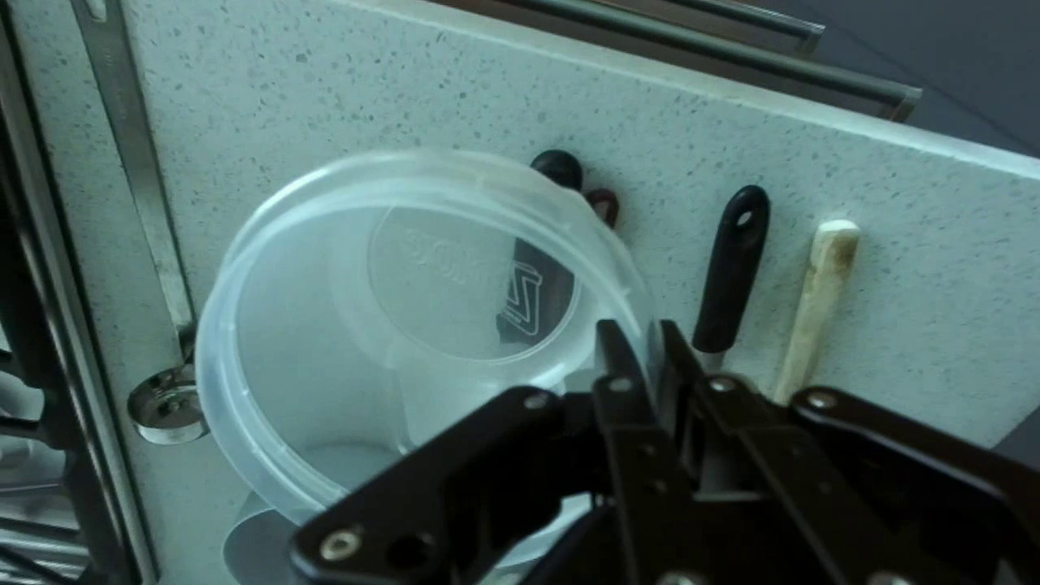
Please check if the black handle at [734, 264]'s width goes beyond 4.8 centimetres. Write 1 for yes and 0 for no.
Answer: 0
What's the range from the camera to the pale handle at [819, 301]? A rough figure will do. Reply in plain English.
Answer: Looking through the camera, the pale handle at [819, 301] is about 35 centimetres away.
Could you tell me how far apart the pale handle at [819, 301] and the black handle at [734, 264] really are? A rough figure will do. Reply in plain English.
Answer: As the crow flies, the pale handle at [819, 301] to the black handle at [734, 264] is 7 centimetres.
